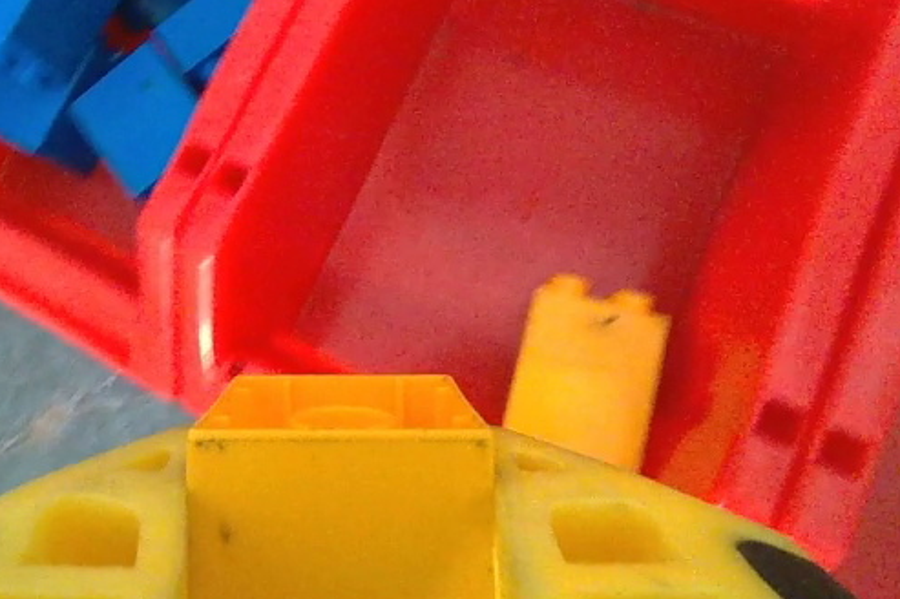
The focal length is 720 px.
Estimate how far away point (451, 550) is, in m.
0.07
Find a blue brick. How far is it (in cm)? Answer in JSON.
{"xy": [22, 114], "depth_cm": 21.6}
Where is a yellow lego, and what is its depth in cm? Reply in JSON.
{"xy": [590, 355], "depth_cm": 17.0}
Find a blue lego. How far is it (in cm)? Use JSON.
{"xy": [132, 117], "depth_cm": 20.9}
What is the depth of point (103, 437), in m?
0.22
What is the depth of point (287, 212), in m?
0.17
